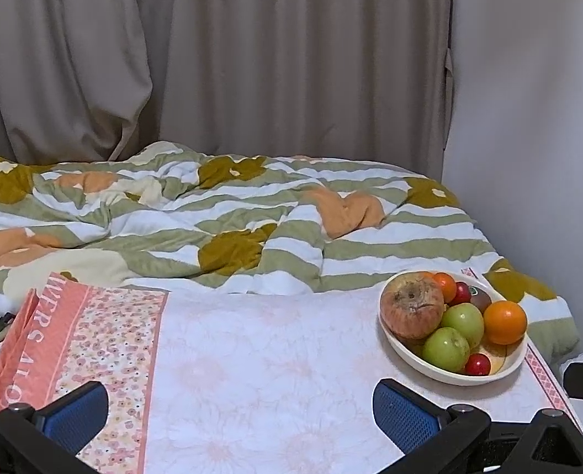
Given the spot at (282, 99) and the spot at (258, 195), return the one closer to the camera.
spot at (258, 195)
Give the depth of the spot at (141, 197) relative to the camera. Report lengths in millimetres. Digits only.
1127
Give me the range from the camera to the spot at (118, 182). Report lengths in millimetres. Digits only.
1148
